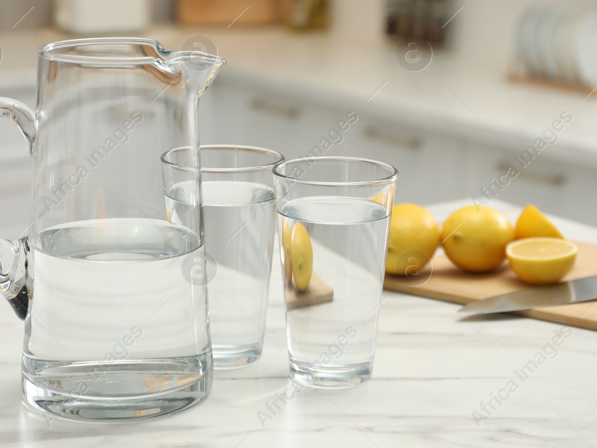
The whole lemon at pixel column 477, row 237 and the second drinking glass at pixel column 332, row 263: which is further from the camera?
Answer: The whole lemon.
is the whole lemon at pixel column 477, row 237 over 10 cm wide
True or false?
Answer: False.
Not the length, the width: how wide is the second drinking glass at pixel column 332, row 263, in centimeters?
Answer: 7.2 cm.
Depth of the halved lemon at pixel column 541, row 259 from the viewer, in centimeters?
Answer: 120.4 cm.
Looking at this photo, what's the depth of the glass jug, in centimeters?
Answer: 95.9 cm.
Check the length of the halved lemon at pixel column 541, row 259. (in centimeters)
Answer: 5.8 cm.
